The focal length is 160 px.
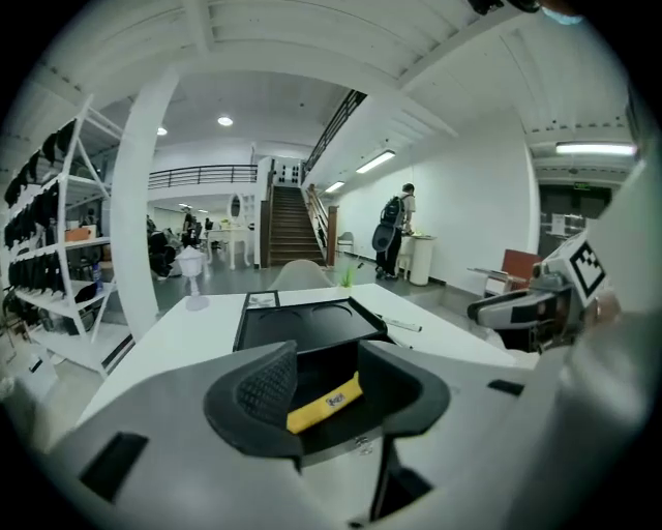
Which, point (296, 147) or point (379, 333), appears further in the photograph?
point (296, 147)

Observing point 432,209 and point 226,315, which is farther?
point 432,209

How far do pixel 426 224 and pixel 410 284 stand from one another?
1155mm

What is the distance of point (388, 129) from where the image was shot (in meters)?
2.200

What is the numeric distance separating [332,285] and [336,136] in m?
3.345

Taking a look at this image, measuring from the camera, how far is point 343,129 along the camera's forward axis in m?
2.498

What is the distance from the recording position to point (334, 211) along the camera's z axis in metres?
3.245

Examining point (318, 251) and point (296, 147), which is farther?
point (296, 147)

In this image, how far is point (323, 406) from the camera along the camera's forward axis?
0.521 feet

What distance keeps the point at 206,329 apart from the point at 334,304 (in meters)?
0.323

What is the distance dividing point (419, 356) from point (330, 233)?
3341 mm

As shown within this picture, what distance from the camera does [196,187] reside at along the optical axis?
168.65 inches

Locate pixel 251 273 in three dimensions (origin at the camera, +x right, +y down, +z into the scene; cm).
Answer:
(-139.8, 15.6, 262.6)

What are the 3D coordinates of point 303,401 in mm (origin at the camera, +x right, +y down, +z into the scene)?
(-38, 195, 180)

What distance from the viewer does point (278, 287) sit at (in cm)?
99.3

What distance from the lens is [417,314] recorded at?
17.51 inches

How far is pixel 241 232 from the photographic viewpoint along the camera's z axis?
9.282 ft

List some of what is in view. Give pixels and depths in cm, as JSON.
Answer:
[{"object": "knife", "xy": [325, 401], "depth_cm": 16.6}]
